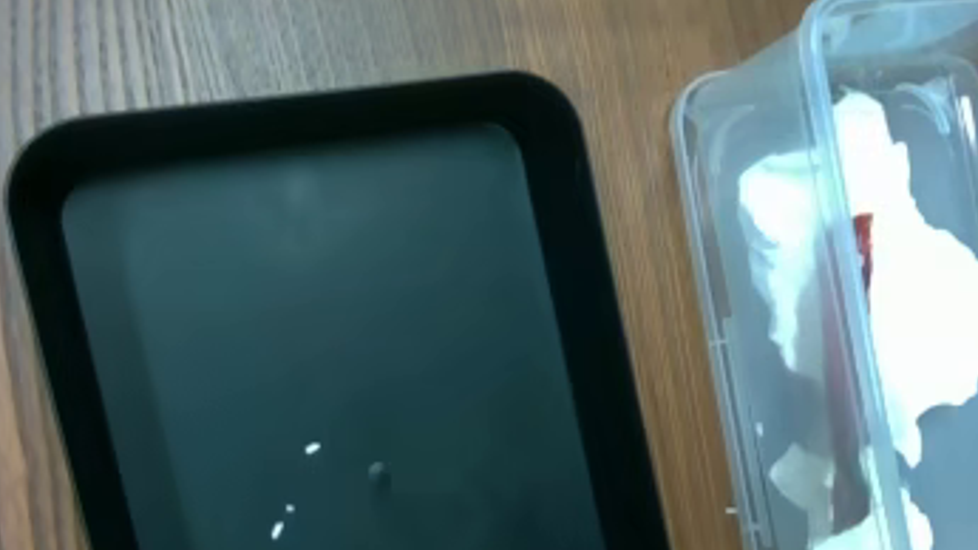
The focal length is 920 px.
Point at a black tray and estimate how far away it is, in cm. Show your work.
Location: (318, 270)
Endpoints: (83, 515), (632, 401)
Apparent span = sqrt((632 - 83)^2 + (515 - 401)^2) = 561 px
Physical span ≈ 19.8 cm
Depth = focal length * physical span / apparent span = 920 * 19.8 / 561 = 32.5 cm
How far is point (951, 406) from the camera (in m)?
0.47
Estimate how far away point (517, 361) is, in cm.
37.2
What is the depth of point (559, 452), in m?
0.38
